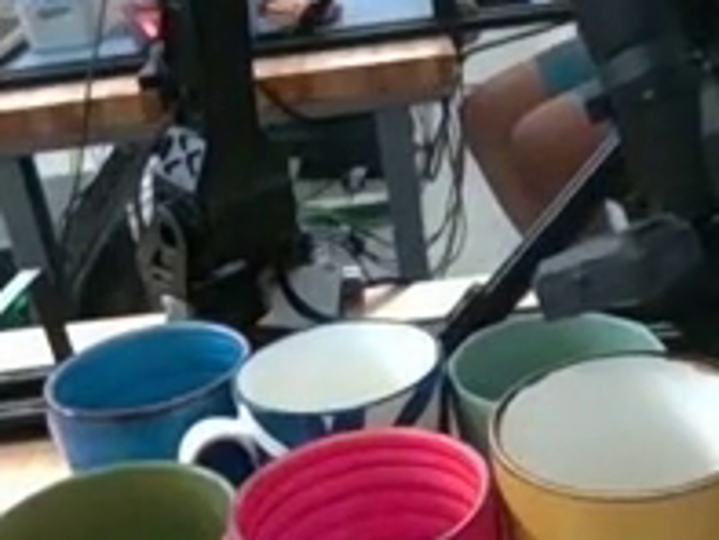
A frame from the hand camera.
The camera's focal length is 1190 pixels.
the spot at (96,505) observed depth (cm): 45.6
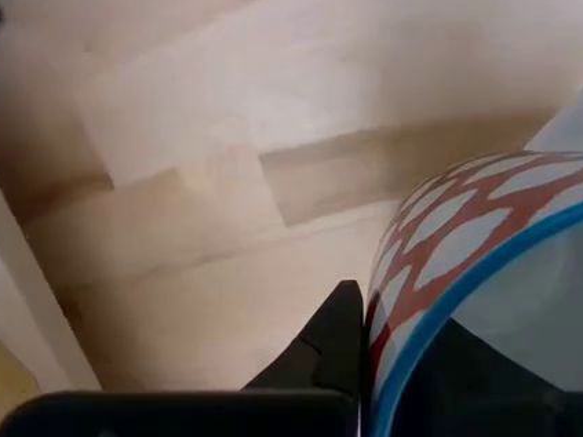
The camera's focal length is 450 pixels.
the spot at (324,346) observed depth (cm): 7.1
